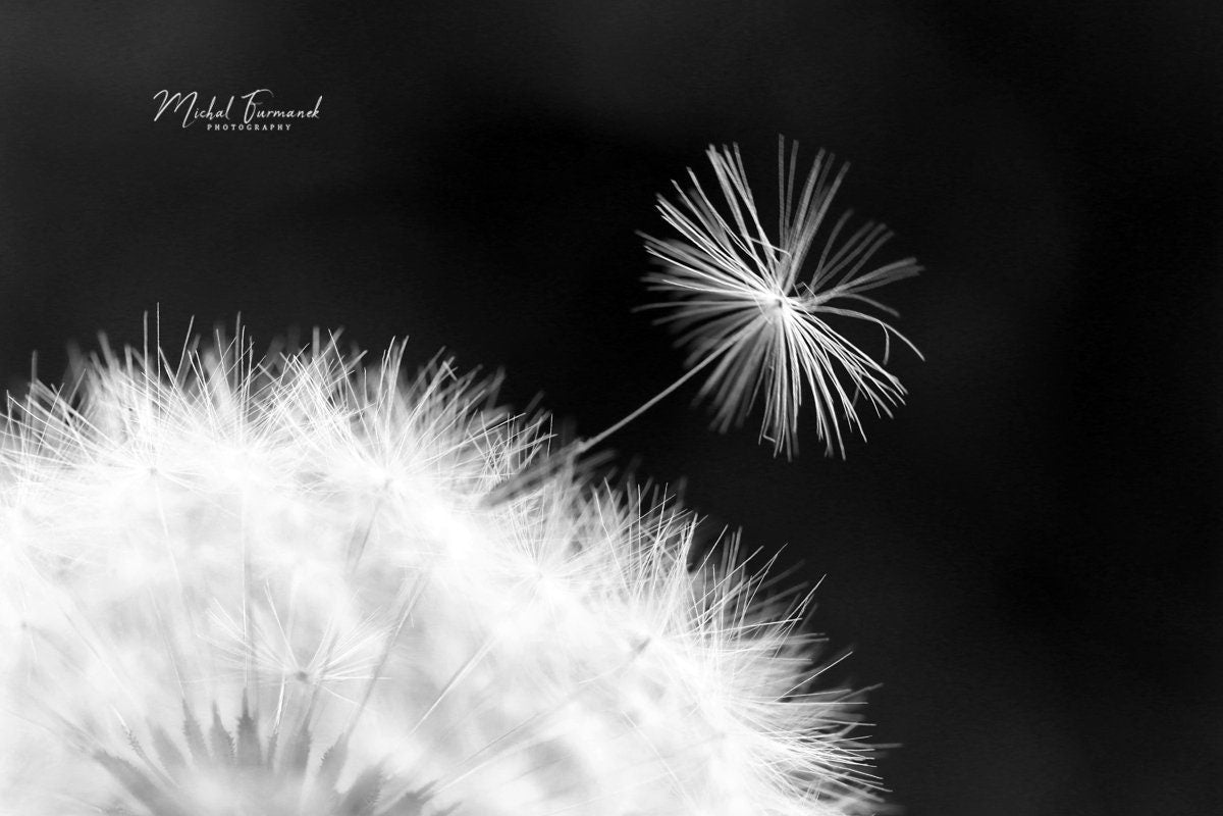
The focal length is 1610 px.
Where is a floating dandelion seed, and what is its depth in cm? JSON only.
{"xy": [773, 300], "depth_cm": 5.0}
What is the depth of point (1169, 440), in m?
0.055
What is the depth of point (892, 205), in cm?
5.5
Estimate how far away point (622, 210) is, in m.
0.055
